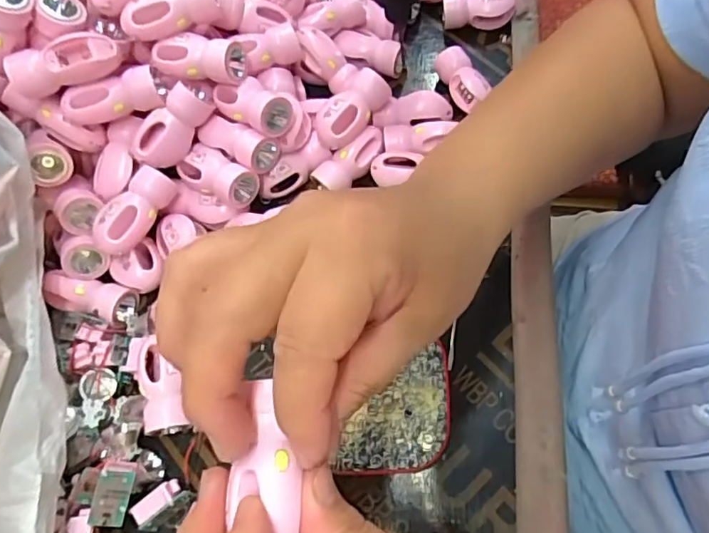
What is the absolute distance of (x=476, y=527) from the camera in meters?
0.353

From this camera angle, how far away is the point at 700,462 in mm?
224

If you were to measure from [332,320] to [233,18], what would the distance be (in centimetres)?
34.6

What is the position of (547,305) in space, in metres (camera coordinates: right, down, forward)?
(0.139, 0.028, 0.385)

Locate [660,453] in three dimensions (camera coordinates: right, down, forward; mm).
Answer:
(146, 89, 251)

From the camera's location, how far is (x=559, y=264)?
0.488 meters

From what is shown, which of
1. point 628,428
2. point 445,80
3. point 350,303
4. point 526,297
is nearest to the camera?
point 350,303

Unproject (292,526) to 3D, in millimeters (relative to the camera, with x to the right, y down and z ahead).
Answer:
(-20, 88, 198)

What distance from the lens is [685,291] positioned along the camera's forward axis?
23.5cm

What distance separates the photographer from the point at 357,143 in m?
0.435

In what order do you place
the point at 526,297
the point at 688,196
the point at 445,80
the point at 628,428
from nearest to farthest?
the point at 688,196, the point at 628,428, the point at 526,297, the point at 445,80

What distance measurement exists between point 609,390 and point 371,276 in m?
0.206

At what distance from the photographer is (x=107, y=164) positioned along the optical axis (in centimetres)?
44.0

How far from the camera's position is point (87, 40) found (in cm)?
38.6

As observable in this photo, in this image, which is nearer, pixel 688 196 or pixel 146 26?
pixel 688 196

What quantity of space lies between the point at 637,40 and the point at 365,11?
0.266 metres

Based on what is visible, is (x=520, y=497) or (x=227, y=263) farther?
(x=520, y=497)

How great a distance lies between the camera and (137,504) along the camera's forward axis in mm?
375

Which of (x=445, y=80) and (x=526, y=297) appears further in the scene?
(x=445, y=80)

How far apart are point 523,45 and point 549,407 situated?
328 mm

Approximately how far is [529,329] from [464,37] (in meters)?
0.287

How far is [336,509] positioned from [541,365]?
0.221 metres

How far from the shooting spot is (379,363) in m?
0.208
